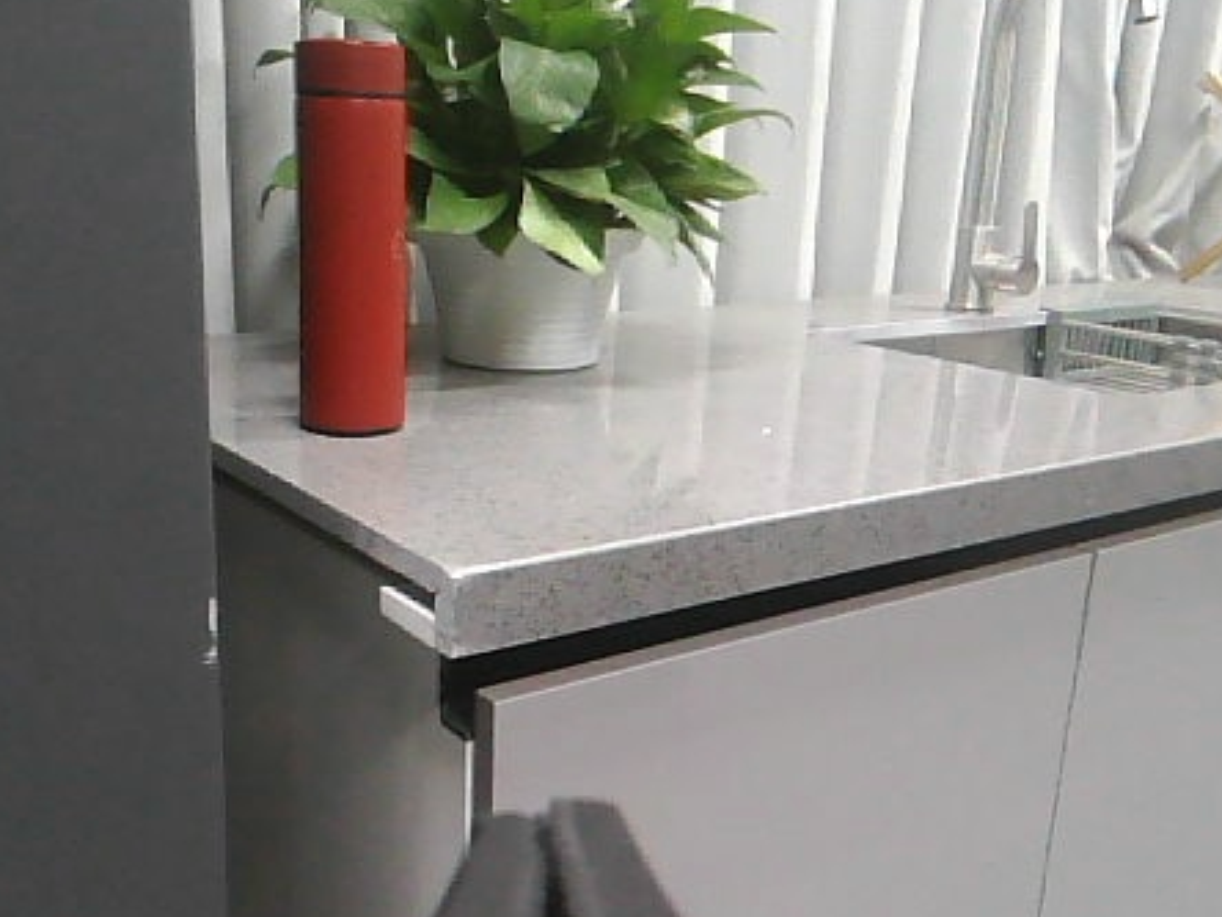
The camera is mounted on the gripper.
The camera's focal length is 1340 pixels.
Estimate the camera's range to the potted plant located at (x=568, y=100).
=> ~92cm.
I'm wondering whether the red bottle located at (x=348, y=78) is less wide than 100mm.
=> Yes.
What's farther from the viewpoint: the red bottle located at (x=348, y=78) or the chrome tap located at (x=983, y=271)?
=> The chrome tap.
